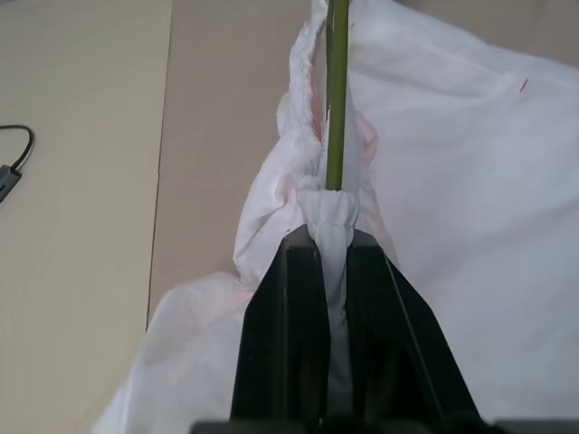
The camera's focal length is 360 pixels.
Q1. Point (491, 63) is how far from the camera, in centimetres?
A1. Looks like 25.3 centimetres.

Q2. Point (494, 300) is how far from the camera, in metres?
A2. Maybe 0.202 metres.

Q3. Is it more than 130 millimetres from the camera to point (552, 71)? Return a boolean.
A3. True

